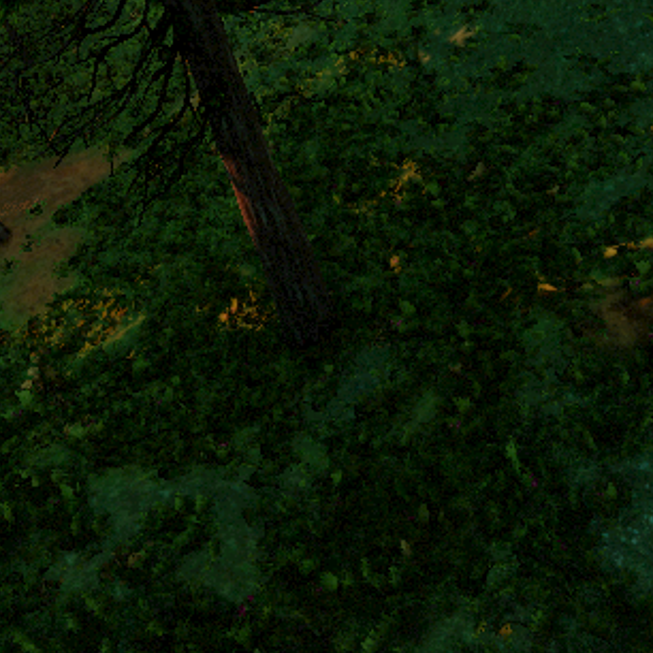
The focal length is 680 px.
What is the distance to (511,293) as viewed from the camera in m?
11.1

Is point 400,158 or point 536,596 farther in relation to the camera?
point 400,158

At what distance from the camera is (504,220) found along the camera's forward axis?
12072 millimetres

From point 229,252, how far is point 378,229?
11.3 feet

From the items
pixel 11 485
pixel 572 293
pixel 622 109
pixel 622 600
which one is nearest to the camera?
pixel 622 600

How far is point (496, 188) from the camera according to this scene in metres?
12.6

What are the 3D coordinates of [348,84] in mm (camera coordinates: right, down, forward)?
(538, -5811, 15793)

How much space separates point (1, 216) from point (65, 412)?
12.2 meters

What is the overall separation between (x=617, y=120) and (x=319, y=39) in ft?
27.0

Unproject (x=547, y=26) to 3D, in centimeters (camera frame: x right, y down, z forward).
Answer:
(429, -590, 1324)

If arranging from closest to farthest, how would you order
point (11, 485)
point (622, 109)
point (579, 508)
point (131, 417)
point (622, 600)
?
point (622, 600) < point (579, 508) < point (11, 485) < point (131, 417) < point (622, 109)

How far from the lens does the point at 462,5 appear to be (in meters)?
14.7

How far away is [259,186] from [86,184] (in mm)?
12312

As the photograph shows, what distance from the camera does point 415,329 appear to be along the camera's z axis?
37.8 feet

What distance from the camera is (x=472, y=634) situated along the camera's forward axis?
24.1ft

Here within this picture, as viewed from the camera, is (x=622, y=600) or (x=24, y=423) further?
(x=24, y=423)

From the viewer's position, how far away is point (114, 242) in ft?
55.9

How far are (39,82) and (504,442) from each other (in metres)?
23.2

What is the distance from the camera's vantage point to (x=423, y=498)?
897cm

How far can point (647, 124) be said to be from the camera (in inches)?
454

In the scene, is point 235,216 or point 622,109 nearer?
point 622,109

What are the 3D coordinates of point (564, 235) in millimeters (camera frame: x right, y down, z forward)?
(3658, -1518, 11273)

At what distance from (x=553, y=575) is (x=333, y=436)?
345 centimetres
